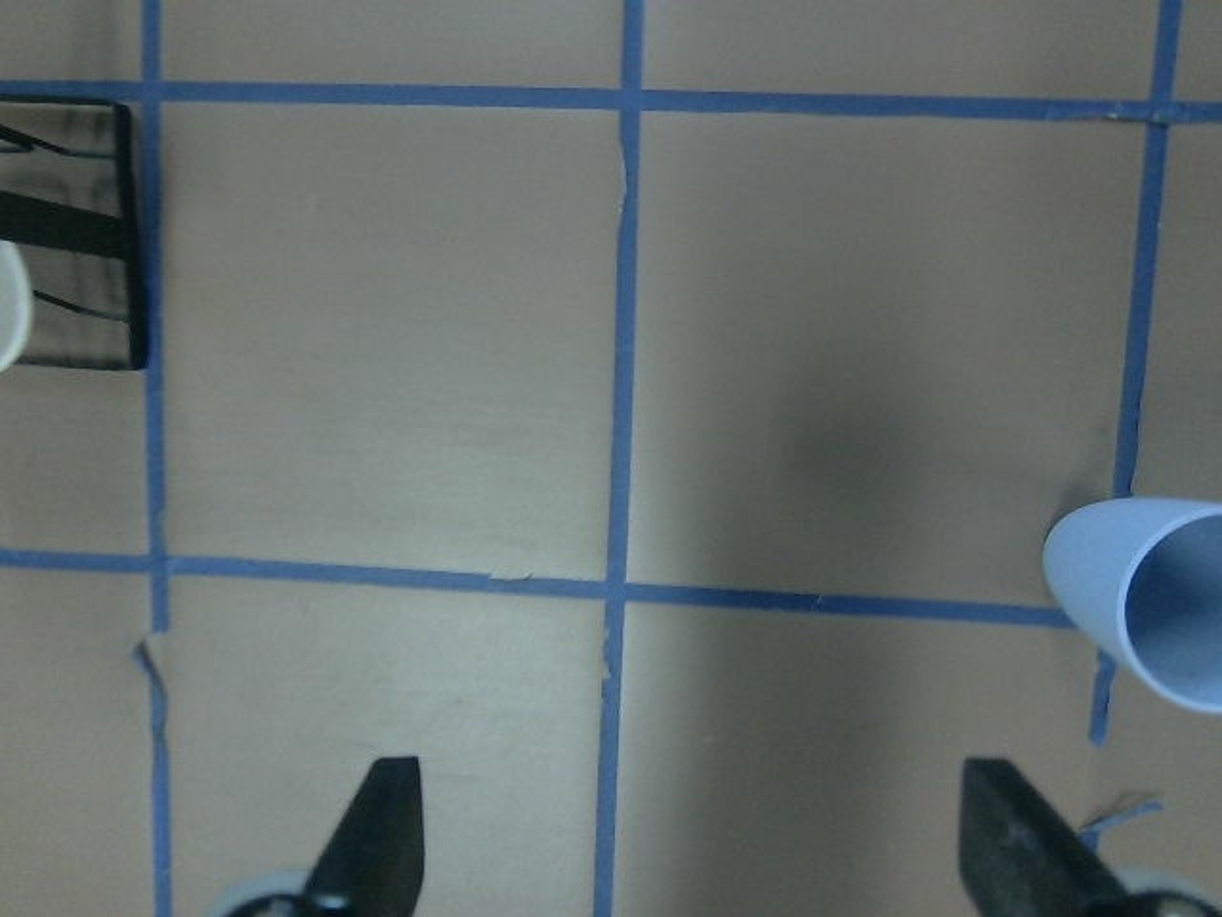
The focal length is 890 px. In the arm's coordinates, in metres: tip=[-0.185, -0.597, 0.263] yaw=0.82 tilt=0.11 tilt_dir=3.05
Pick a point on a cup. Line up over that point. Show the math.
Cup: pixel (1131, 564)
Going straight down, the gripper lands at: (683, 560)
Error right in the picture ~ 0.166 m
Error up in the picture ~ 0.010 m
Picture right, in the arm's axes = (cos(yaw), sin(yaw)) = (cos(0.82), sin(0.82)) = (0.682, 0.731)
Picture up, in the arm's axes = (-sin(yaw), cos(yaw)) = (-0.731, 0.682)
Move = error right * picture right + error up * picture up = 0.166 * (0.682, 0.731) + 0.010 * (-0.731, 0.682) = (0.106, 0.128) m
New position = tip + move = (-0.185, -0.597) + (0.106, 0.128) = (-0.079, -0.469) m
Distance to move = sqrt(0.106**2 + 0.128**2) = 0.166 m
Already lined up (within 0.02 m)? 0.166 >= 0.02, so no
